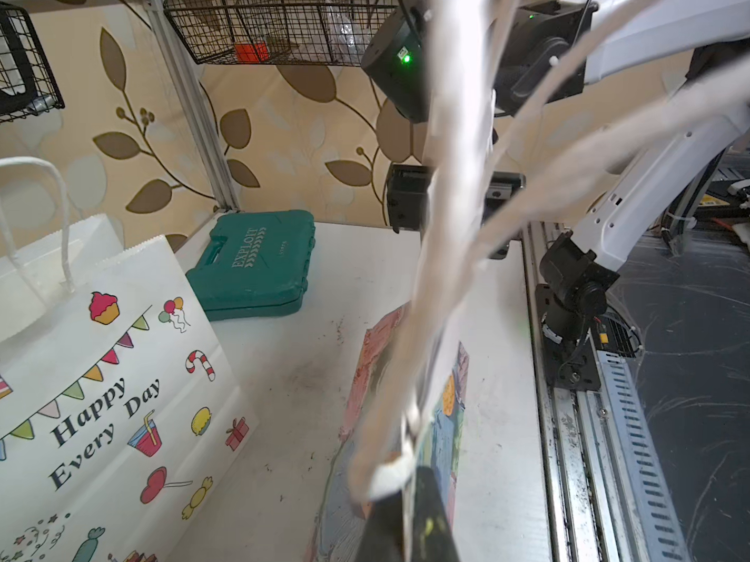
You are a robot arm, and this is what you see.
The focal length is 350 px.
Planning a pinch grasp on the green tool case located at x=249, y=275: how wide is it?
7.4 in.
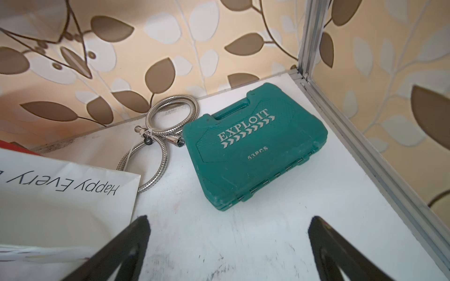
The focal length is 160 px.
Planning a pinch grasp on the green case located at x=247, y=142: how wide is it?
9.6 in.
